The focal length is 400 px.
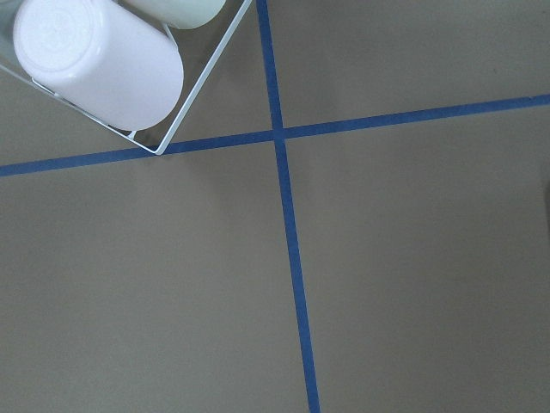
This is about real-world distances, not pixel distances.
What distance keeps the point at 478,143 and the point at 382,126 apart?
0.291 feet

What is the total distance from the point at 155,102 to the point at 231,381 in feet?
0.829

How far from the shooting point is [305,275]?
0.367 metres

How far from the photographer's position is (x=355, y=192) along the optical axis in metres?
0.368

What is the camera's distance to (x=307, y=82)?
1.213 feet

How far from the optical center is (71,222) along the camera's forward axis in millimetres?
370

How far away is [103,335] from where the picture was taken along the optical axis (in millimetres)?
368

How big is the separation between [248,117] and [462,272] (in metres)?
0.242

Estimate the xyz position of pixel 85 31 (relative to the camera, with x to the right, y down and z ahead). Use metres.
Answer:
(-0.098, -0.092, 0.206)

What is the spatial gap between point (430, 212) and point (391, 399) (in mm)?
175

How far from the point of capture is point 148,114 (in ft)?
0.887

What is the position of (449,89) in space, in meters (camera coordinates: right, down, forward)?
(0.161, -0.109, 0.368)

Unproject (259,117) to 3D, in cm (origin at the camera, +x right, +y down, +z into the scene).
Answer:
(-1.5, -8.4, 37.0)

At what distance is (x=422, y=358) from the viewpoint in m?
0.364

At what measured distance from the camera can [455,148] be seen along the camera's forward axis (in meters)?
0.367

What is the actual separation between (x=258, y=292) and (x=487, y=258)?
0.696 ft

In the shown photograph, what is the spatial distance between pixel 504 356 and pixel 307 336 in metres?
0.181

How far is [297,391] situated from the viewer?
1.199 ft
